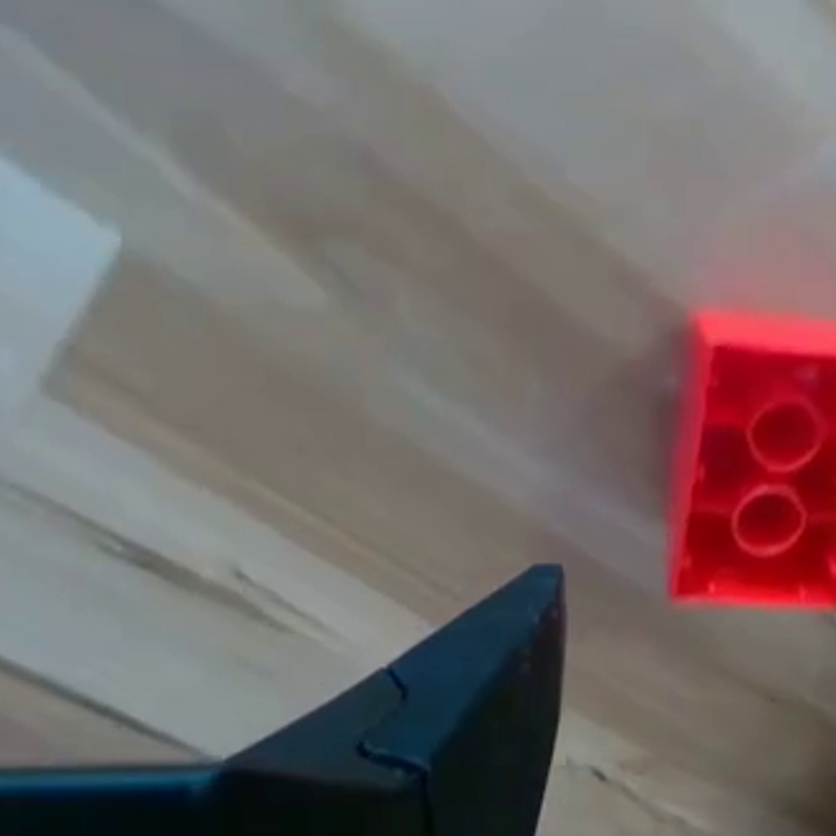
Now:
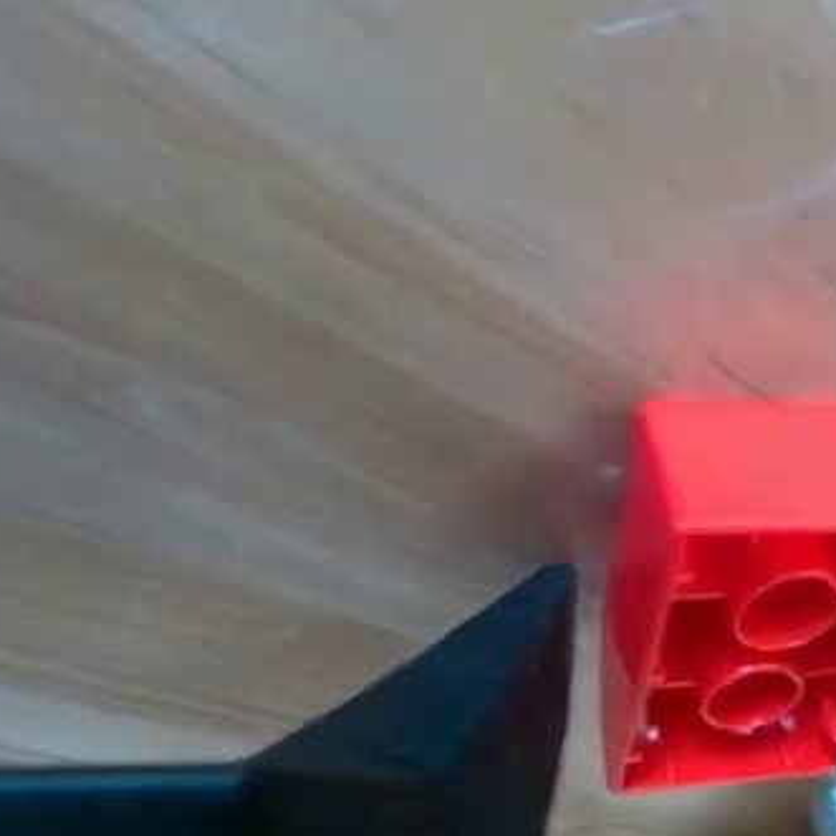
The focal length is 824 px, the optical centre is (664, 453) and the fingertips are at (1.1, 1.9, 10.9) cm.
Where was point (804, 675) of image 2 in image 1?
[804, 507]
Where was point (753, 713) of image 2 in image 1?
[771, 540]
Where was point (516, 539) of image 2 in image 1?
[609, 436]
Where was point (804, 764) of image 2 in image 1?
[814, 597]
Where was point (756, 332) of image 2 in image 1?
[766, 275]
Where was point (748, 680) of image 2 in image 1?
[764, 502]
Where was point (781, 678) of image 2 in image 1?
[788, 504]
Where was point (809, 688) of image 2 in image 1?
[809, 524]
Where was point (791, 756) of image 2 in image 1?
[804, 588]
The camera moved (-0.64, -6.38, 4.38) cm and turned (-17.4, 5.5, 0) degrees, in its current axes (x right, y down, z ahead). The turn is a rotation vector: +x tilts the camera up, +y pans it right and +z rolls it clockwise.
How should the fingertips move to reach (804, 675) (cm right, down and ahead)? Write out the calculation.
Same point in image 1: (804, 507)
Lens distortion: small
Without the rotation = (804, 507) rotated by (17.4, -5.5, 0) degrees = (726, 254)
Shift in y = 254 − 675 = -421 px
Pixels from centre = 254 − 453 = -199 px
Depth = (focal length × move down − pixels from centre × move ahead) / shift = (824 × (-6.38) − (-199) × 4.38) / (-421) = (-5257.12 − (-871.62)) / (-421) = -4385.5 / (-421) = 10.4 cm
Right of the camera = (x − centre x) × depth / focal length = (804 − 664) × 10.4 / 824 = 1.8 cm
Down from the camera = (y − centre y) × depth / focal length = (675 − 453) × 10.4 / 824 = 2.8 cm
Offset = (right, down, depth) − fingertips = (1.8, 2.8, 10.4) − (1.1, 1.9, 10.9) = (0.7, 0.9, -0.5) cm
Between the fingers? yes
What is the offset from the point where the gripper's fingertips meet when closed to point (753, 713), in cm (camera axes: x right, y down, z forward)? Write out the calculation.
Same point in image 1: (771, 540)
Lens distortion: small
Without the rotation = (771, 540) rotated by (17.4, -5.5, 0) degrees = (692, 287)
Shift in y = 287 − 713 = -426 px
Pixels from centre = 287 − 453 = -166 px
Depth = (focal length × move down − pixels from centre × move ahead) / shift = (824 × (-6.38) − (-166) × 4.38) / (-426) = (-5257.12 − (-727.08)) / (-426) = -4530.04 / (-426) = 10.6 cm
Right of the camera = (x − centre x) × depth / focal length = (753 − 664) × 10.6 / 824 = 1.1 cm
Down from the camera = (y − centre y) × depth / focal length = (713 − 453) × 10.6 / 824 = 3.3 cm
Offset = (right, down, depth) − fingertips = (1.1, 3.3, 10.6) − (1.1, 1.9, 10.9) = (0.0, 1.4, -0.3) cm
Between the fingers? maybe
